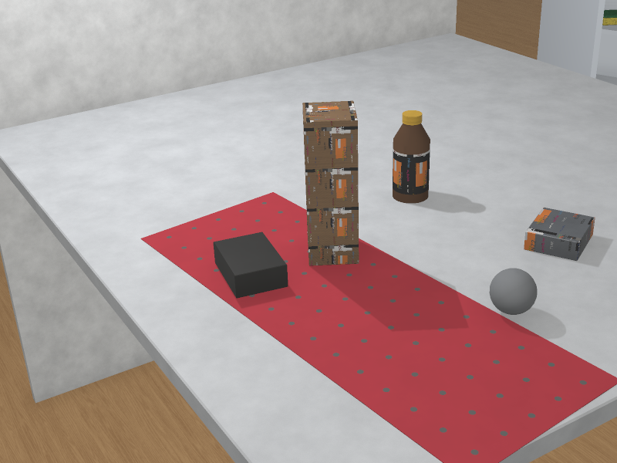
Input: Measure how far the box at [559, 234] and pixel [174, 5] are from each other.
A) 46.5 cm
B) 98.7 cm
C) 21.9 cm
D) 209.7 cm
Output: B)
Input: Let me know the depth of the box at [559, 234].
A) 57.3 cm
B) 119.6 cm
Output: B)
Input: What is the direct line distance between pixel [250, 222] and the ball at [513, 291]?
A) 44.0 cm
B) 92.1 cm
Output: A)
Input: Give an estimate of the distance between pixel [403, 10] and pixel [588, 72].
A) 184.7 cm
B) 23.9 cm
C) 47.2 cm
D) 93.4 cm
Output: C)
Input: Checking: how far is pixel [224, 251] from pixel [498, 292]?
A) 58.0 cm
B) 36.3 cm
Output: B)
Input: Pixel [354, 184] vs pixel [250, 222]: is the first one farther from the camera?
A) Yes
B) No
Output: B)
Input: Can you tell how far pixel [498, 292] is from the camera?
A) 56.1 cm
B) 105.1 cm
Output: B)
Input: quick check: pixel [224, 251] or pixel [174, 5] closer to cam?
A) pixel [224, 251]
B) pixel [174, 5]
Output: A)
